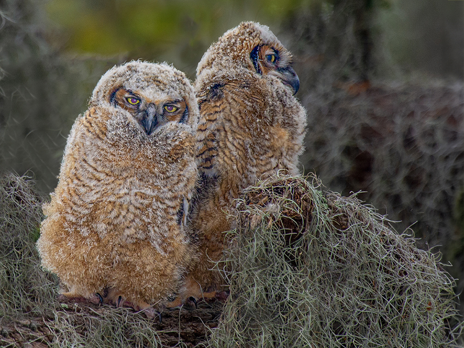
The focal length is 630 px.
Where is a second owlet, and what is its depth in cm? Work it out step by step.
Position in the image: (239, 133)
Opposite edges: (205, 296), (264, 25)
Size in the image = sqrt((264 - 205)^2 + (296 - 25)^2) = 277 px
True size: about 36.0 cm
Depth = focal length * true size / size in the image = 630 * 36.0 / 277 = 81.9 cm
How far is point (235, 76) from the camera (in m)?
0.823
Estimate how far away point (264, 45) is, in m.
0.832
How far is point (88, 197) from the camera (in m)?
0.774
